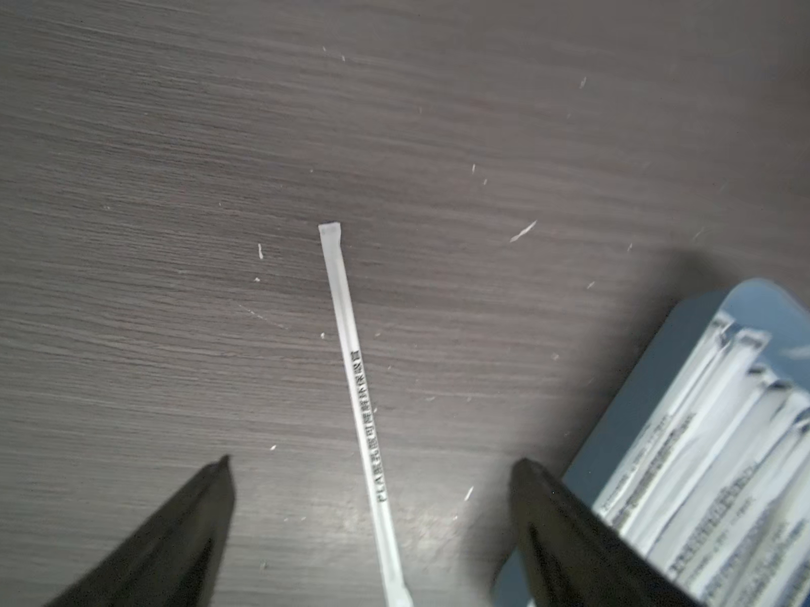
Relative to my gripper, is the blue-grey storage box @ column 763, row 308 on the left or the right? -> It's right for the blue-grey storage box @ column 763, row 308.
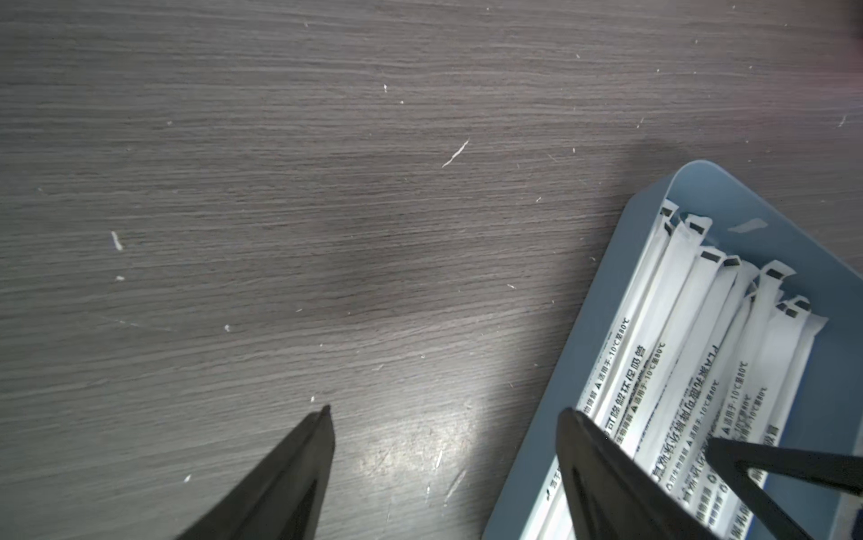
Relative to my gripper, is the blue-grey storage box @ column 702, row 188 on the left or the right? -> It's right for the blue-grey storage box @ column 702, row 188.
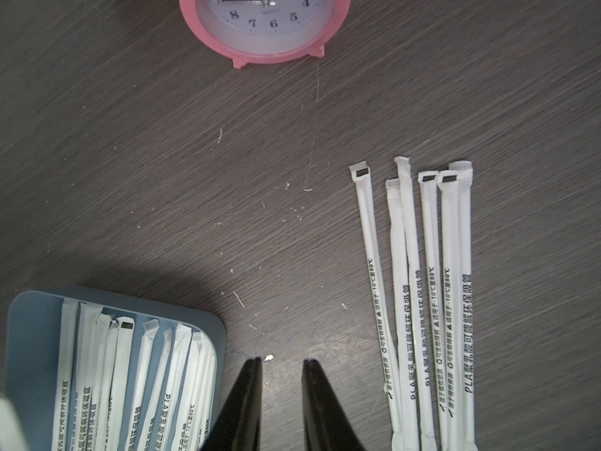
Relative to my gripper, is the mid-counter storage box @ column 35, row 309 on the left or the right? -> It's left for the mid-counter storage box @ column 35, row 309.
